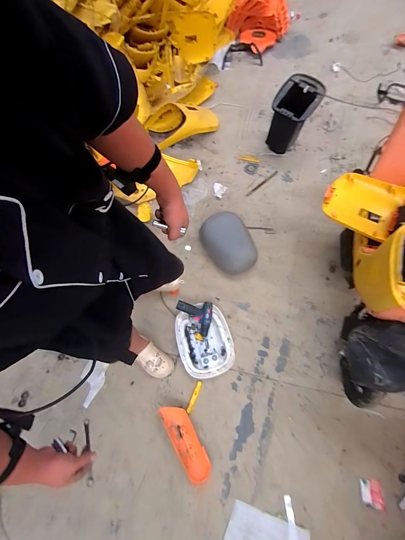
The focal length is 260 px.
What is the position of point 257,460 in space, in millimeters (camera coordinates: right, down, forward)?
(243, 844, 1147)

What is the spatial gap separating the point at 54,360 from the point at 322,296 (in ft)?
4.809

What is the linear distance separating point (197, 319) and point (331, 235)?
91.7cm

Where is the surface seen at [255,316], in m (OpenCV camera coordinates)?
(0.284, 0.249, 1.386)

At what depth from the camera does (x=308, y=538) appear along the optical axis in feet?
3.420

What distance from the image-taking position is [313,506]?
108.1 centimetres

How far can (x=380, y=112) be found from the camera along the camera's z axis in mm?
1840

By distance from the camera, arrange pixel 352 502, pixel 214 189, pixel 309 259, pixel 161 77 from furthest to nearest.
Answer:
pixel 161 77
pixel 214 189
pixel 309 259
pixel 352 502

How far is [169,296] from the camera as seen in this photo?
1408 mm

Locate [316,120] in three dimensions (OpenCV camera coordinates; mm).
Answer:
(825, -1081, 1871)

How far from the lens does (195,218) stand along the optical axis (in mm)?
1609

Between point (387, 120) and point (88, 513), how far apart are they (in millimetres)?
2837

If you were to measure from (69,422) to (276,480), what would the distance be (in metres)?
0.971

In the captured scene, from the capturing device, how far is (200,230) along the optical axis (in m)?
1.580

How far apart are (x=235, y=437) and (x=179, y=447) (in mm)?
261

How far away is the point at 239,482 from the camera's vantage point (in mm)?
1119

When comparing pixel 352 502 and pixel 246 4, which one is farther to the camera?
pixel 246 4

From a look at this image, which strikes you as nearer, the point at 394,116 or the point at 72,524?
the point at 72,524

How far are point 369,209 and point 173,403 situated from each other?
1341 mm

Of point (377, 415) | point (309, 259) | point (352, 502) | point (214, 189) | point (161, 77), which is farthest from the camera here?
point (161, 77)

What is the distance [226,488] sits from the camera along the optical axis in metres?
1.114

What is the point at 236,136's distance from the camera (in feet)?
5.988
